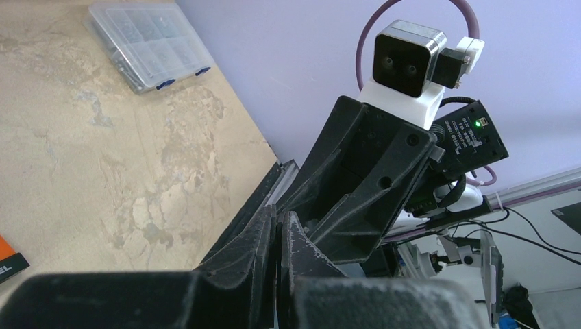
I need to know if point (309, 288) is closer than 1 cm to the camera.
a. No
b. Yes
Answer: a.
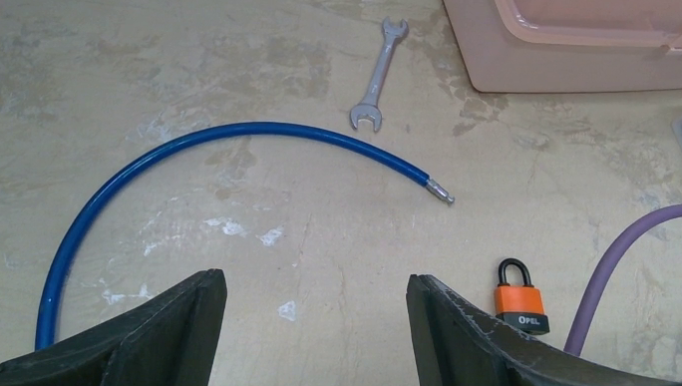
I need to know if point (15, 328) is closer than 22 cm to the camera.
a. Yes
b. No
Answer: b.
